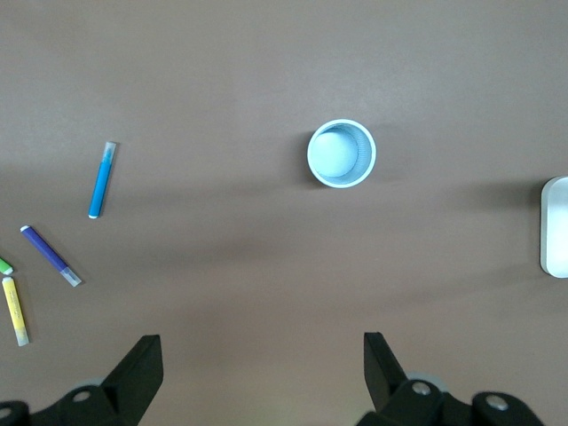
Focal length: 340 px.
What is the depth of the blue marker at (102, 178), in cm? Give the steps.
Actual span ~ 13.0 cm
Edge pixels: (93, 217), (111, 142)
Apparent span = sqrt((111 - 93)**2 + (217 - 142)**2) = 77 px
Depth = focal length * actual span / apparent span = 340 * 13.0 / 77 = 57.4 cm
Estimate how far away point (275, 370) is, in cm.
63.9
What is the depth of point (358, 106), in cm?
53.3
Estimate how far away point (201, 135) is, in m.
0.55
